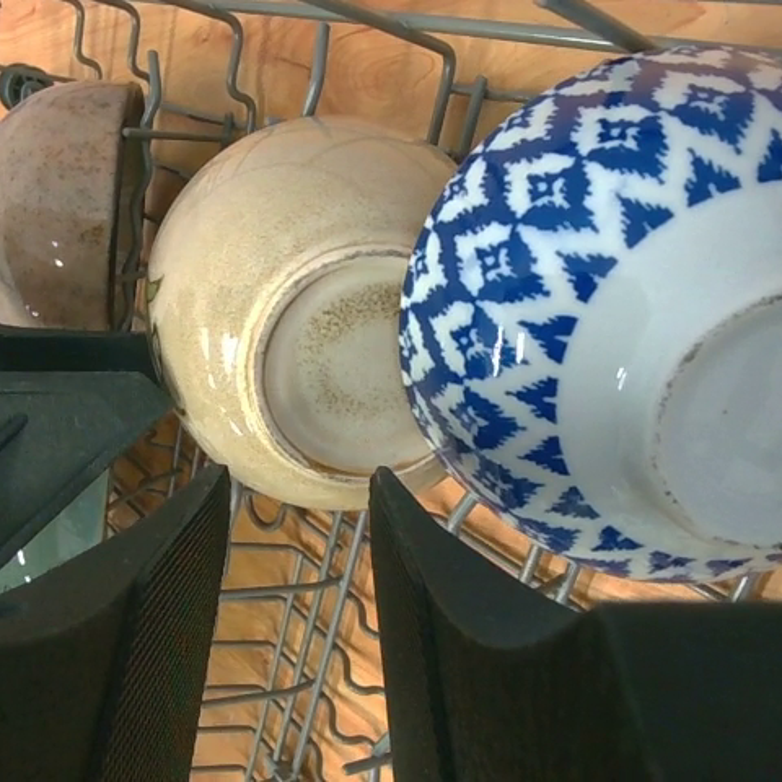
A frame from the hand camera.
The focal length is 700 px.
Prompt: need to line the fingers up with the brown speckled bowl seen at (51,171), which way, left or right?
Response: left

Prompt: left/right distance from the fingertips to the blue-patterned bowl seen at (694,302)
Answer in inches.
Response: right: 2.4 in

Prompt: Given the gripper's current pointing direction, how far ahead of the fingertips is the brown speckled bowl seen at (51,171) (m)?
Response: around 0.146 m

